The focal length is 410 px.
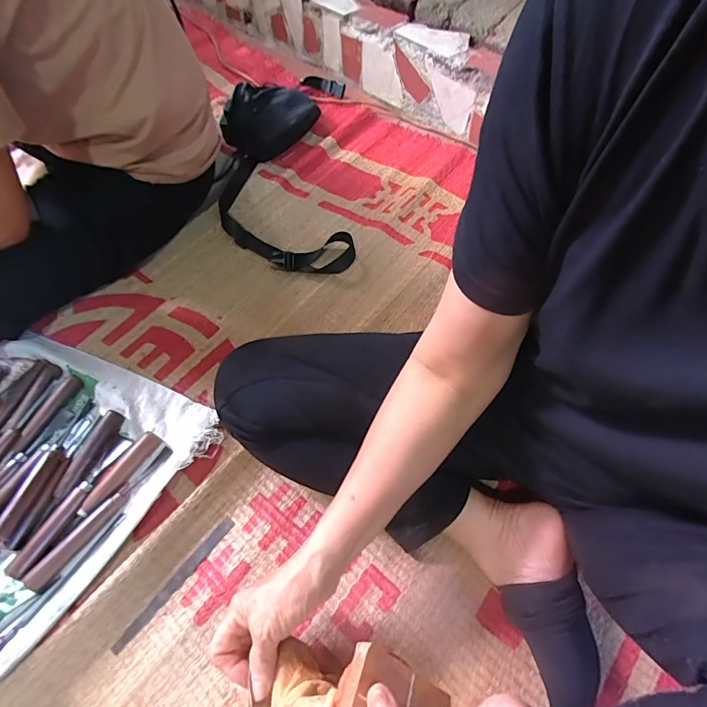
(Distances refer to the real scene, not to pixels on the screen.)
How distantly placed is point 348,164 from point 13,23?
506mm

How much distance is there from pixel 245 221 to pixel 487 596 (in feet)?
2.139

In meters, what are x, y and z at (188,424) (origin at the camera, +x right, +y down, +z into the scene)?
(-0.210, 0.091, 0.527)

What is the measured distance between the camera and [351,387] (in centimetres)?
43.9

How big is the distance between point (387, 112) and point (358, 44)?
0.143 meters

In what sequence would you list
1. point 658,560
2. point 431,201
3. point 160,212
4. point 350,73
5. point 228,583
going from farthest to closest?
point 350,73
point 431,201
point 160,212
point 228,583
point 658,560

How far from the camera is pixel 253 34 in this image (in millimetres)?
998

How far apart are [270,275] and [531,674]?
602 millimetres

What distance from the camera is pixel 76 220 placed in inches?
22.58

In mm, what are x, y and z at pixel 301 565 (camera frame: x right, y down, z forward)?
(-45, 185, 361)

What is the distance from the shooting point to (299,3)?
2.836ft

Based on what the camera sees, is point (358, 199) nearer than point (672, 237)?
No

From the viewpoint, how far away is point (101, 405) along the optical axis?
0.545 meters

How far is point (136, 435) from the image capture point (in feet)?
1.738

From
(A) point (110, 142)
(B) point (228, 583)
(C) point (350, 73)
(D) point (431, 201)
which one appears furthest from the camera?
(C) point (350, 73)

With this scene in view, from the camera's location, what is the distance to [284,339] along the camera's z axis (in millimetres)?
488

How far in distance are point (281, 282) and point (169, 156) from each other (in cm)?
23.6

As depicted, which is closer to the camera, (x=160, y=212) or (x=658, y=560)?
(x=658, y=560)

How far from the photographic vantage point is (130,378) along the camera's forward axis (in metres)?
0.568

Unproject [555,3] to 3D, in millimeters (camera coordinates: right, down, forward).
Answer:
(81, -141, 167)

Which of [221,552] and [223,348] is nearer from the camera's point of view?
[221,552]

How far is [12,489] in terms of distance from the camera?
1.579ft

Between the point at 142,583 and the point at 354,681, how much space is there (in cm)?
29.4
